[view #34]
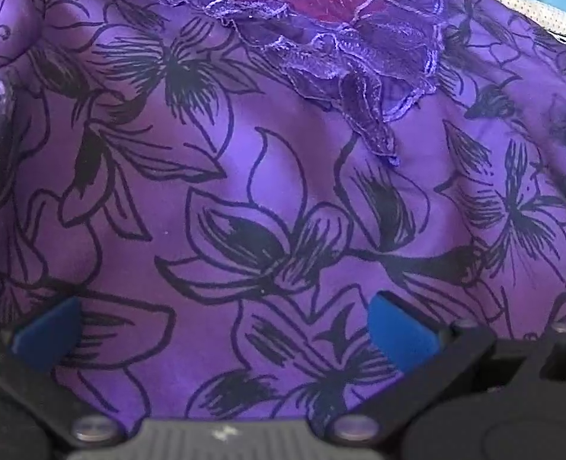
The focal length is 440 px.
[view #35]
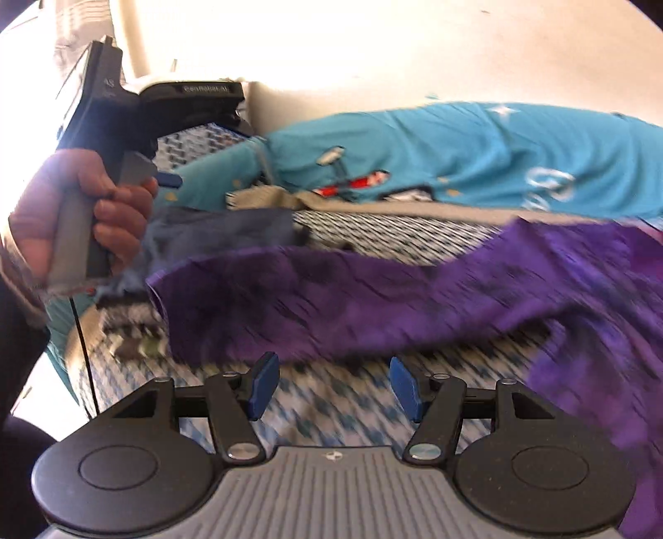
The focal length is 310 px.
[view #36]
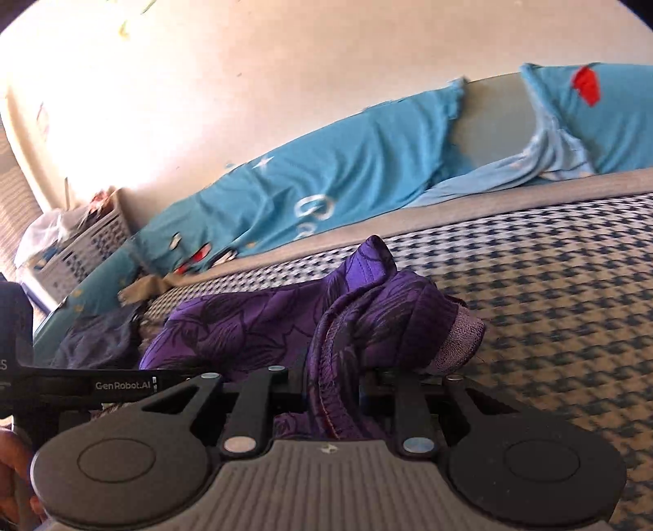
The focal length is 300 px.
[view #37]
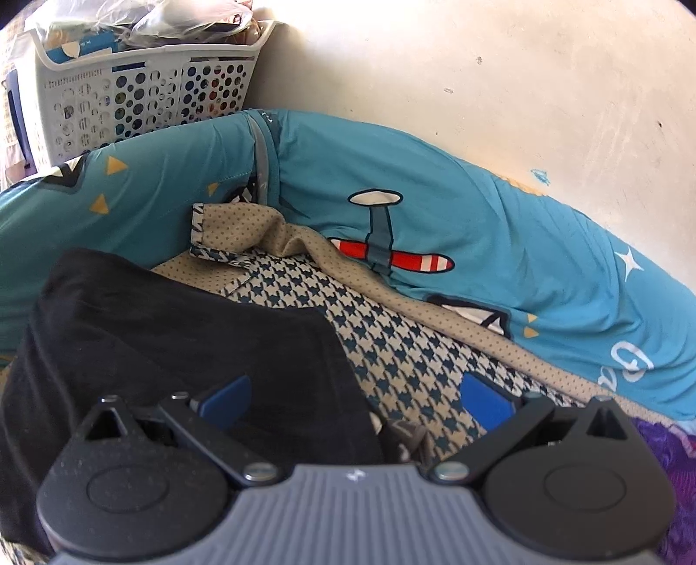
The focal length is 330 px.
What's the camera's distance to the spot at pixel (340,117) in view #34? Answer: 8.8 inches
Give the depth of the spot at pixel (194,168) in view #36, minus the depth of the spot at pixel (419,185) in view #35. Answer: 7.4 inches
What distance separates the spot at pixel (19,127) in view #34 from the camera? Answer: 5.5 inches
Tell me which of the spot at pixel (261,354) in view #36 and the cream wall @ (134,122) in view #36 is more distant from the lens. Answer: the cream wall @ (134,122) in view #36
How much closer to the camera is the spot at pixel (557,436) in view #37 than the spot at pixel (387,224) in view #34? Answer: 4.6 inches
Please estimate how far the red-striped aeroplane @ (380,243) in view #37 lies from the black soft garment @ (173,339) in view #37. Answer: 11.0 inches
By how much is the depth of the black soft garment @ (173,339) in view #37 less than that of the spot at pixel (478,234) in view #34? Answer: 1.3 inches
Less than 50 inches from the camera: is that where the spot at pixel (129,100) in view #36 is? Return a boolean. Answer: true
